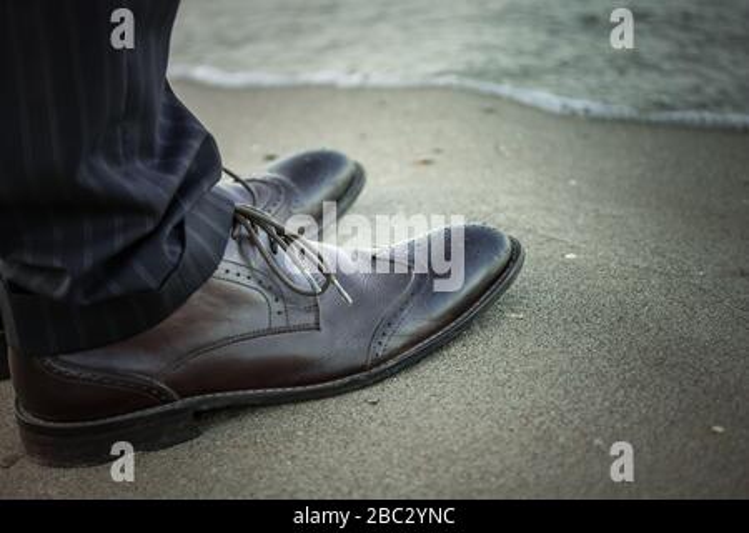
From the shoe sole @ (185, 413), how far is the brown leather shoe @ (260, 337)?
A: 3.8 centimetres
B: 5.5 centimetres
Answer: B
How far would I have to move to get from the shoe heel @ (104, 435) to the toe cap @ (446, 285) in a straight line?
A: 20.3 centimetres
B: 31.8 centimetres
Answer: A
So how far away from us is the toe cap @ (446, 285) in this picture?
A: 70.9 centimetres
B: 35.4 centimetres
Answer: A
